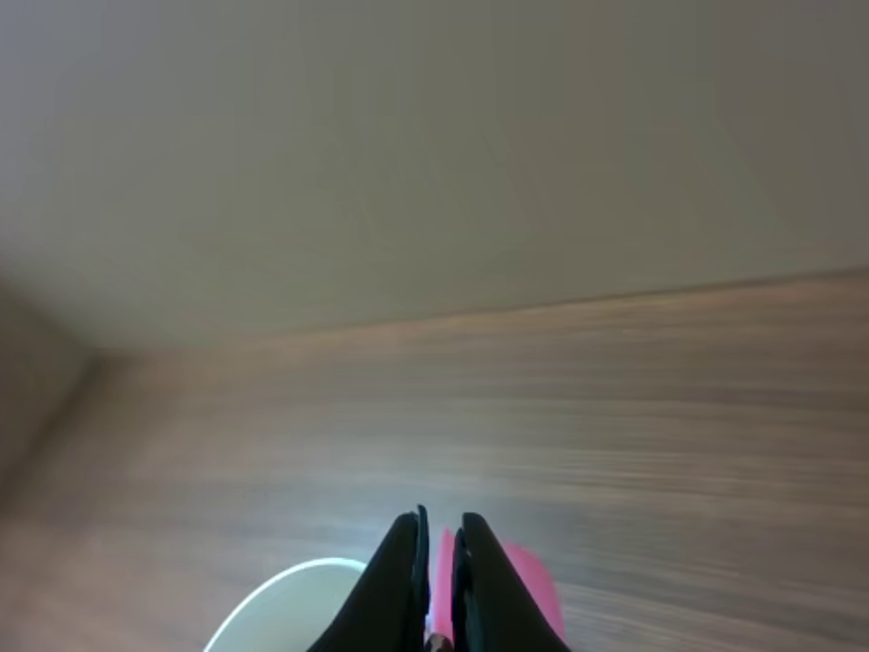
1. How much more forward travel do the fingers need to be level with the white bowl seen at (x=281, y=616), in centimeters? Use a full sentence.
Only counting the approach direction, the white bowl seen at (x=281, y=616) is forward of the fingertip plane by 17.4 centimeters.
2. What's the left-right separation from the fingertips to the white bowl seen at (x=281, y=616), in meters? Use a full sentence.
Compared with the fingertips, the white bowl seen at (x=281, y=616) sits off to the side by 0.098 meters to the left.
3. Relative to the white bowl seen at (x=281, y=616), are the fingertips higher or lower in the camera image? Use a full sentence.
The fingertips are higher in the camera image.
